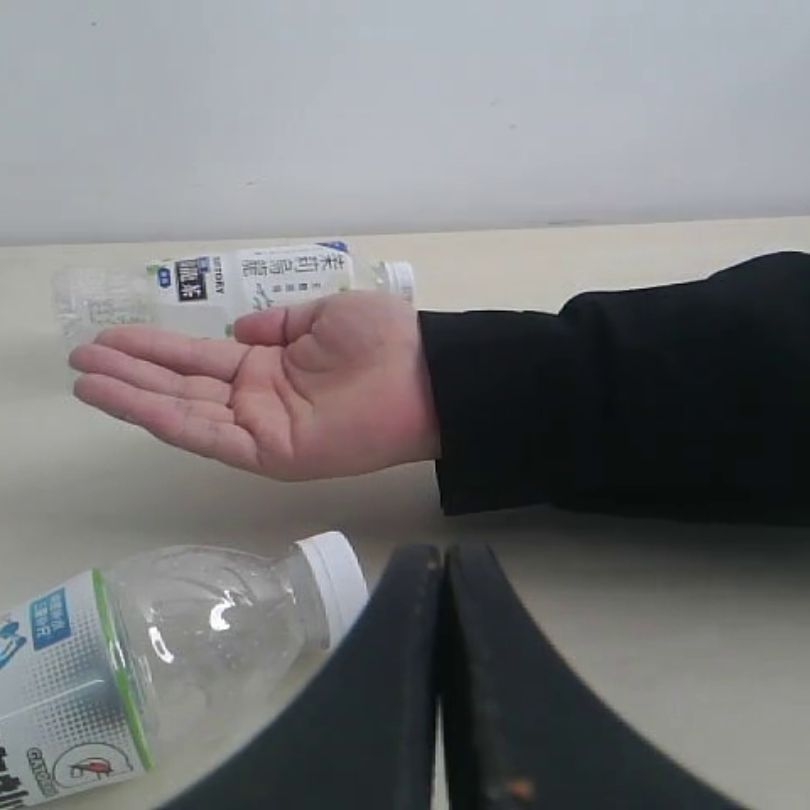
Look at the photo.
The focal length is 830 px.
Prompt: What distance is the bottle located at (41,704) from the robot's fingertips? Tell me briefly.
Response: I estimate 18.6 centimetres.

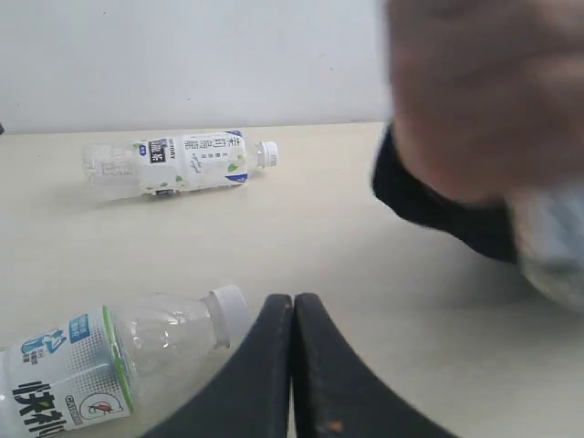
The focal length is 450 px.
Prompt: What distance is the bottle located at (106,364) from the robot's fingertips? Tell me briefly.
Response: I estimate 17.6 centimetres.

